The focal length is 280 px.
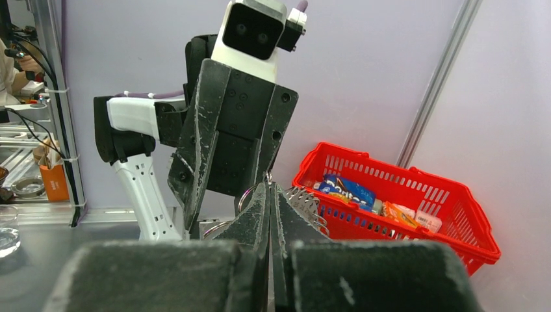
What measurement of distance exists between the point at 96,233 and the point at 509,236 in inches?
41.11

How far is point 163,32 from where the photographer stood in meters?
0.633

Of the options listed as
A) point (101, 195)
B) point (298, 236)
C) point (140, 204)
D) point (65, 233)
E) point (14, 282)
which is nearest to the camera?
point (298, 236)

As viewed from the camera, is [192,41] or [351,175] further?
[351,175]

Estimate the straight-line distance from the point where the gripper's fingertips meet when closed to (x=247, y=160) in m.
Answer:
0.086

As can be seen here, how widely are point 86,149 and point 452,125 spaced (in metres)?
1.030

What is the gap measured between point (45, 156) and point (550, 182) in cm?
124.7

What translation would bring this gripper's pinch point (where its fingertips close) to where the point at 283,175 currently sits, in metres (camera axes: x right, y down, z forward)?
(0.033, 0.044, 0.781)

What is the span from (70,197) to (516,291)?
3.778 feet

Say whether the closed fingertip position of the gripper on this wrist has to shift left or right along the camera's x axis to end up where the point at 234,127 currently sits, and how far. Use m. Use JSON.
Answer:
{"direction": "left", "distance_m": 0.030}

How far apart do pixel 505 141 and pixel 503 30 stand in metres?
0.280

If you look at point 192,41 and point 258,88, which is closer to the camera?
point 258,88

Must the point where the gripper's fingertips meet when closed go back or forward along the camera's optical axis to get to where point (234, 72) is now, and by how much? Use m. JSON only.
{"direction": "forward", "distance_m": 0.067}

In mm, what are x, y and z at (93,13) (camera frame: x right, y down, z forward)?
(-382, -302, 587)

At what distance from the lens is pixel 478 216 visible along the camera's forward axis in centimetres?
66.1

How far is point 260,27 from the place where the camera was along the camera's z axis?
0.209 meters

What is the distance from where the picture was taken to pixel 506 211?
27.26 inches

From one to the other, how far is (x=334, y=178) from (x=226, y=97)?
27.40 inches

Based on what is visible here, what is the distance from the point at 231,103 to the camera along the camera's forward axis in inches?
8.70

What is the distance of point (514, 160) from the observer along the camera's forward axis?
676 mm

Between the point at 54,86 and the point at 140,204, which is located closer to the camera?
the point at 140,204

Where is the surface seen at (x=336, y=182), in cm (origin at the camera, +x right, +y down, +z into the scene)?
(18.8, 7.8, 85.0)

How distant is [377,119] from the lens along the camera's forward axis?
91.0cm

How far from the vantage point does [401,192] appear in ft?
2.815

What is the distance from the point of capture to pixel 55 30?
1.861 ft

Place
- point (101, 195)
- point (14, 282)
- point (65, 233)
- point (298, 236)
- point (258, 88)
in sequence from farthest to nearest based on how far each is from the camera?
point (101, 195) → point (65, 233) → point (14, 282) → point (258, 88) → point (298, 236)

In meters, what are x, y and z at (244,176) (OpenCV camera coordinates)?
(-0.024, 0.016, 0.222)
